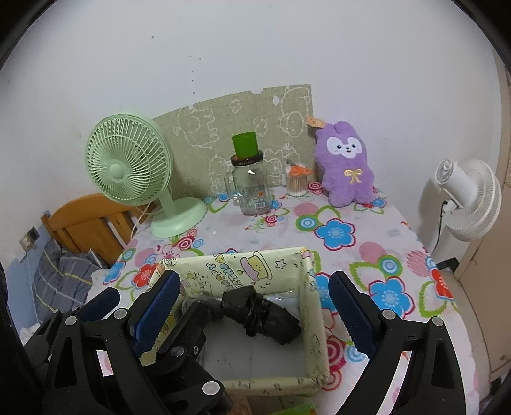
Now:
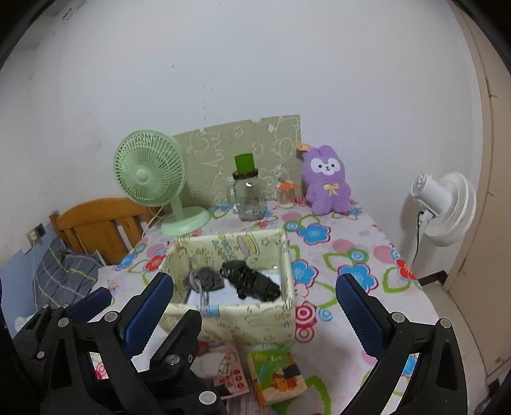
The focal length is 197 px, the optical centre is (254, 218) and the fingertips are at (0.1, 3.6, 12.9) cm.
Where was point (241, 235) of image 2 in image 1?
[246, 257]
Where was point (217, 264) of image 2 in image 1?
[217, 290]
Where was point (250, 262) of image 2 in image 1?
[260, 287]
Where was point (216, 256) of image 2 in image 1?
[214, 281]
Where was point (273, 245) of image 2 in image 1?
[291, 267]
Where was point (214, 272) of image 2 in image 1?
[212, 305]
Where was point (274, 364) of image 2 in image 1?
out of view
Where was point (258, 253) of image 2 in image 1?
[270, 277]
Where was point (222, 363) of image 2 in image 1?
out of view
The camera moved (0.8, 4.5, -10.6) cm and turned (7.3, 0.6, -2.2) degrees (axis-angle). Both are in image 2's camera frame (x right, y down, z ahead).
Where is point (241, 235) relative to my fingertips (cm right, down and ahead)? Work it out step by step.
In image 1: (246, 257)
Lens distortion: small
Without the rotation = (246, 257) rotated by (-7.3, -0.6, 2.2) degrees = (242, 284)
Shift in y = 284 - 235 = 49 px
Pixels from centre = 284 - 218 = 66 px
Depth = (focal length × move down - pixels from centre × move ahead) / shift = (197 × 4.5 - 66 × (-10.6)) / 49 = (886.5 - (-699.6)) / 49 = 1586.1 / 49 = 32.4 cm
Right of the camera = (x - centre x) × depth / focal length = (241 - 254) × 32.4 / 197 = -2.1 cm
Down from the camera = (y - centre y) × depth / focal length = (235 - 218) × 32.4 / 197 = 2.8 cm
From the fingertips = (right, down, depth) - fingertips = (-2.1, 2.8, 32.4) - (0.1, 3.6, 12.9) = (-2.2, -0.8, 19.5) cm
Would closing now pinch that exact spot? no
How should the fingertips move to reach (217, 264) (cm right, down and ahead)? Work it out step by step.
In image 1: (217, 290)
Lens distortion: small
Without the rotation = (217, 290) rotated by (-7.3, -0.6, 2.2) degrees = (209, 319)
Shift in y = 319 - 264 = 55 px
Pixels from centre = 319 - 218 = 101 px
Depth = (focal length × move down - pixels from centre × move ahead) / shift = (197 × 4.5 - 101 × (-10.6)) / 55 = (886.5 - (-1070.6)) / 55 = 1957.1 / 55 = 35.6 cm
Right of the camera ≈ -6.7 cm
Down from the camera ≈ 8.6 cm
From the fingertips = (right, down, depth) - fingertips = (-6.7, 8.6, 35.6) - (0.1, 3.6, 12.9) = (-6.8, 5.0, 22.7) cm
Would closing now pinch that exact spot? no
